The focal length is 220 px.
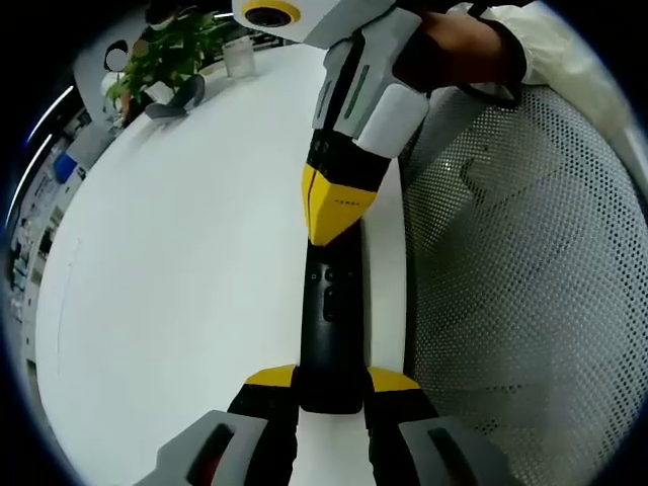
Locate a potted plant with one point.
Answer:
[162, 56]

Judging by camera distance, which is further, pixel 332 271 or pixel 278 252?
pixel 278 252

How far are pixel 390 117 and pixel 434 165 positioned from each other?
121mm

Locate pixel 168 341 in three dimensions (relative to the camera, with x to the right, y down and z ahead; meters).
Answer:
(-0.139, 0.069, 0.130)

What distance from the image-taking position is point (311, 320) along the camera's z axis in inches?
5.06

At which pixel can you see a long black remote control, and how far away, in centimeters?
(329, 304), 13.0 centimeters

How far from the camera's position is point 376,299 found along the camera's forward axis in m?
0.142

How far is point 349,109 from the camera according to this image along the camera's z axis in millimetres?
76

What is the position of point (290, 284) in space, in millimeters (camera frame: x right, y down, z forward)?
(-31, 18, 150)

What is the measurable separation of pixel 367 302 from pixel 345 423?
8.5 cm

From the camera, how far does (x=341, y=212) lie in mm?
111

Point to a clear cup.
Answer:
(238,56)

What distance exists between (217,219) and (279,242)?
0.073 metres

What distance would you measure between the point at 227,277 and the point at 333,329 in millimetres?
93

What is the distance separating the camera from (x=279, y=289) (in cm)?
14.9

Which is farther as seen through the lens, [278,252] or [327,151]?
[278,252]

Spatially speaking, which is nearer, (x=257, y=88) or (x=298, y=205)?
(x=298, y=205)

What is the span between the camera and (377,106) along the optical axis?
0.215 feet

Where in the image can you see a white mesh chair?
(516,284)

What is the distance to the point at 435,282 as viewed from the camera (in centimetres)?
14.4

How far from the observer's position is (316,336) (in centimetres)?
12.4
